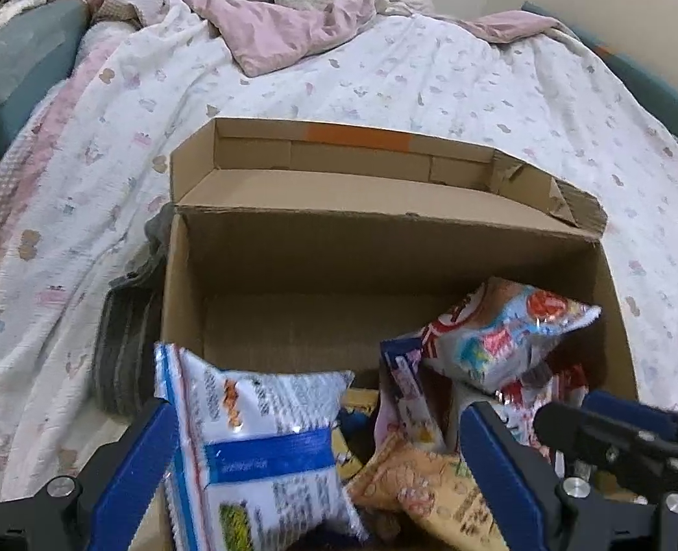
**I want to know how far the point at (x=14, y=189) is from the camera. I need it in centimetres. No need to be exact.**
29 centimetres.

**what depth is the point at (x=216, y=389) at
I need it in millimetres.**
150 millimetres.

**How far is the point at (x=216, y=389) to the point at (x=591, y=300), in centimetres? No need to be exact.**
26 centimetres.

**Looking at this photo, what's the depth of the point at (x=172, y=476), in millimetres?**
135 millimetres.

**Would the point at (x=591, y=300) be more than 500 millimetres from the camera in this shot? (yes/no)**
No.

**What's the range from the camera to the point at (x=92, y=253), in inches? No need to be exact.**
12 inches.

